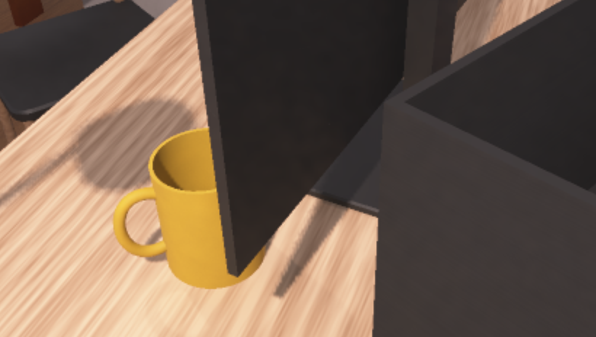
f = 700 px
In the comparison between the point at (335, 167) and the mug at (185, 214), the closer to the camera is the mug at (185, 214).
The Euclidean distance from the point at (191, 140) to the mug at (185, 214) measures 79mm.
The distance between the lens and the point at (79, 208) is 651mm.
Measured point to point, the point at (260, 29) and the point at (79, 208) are 344mm apart.
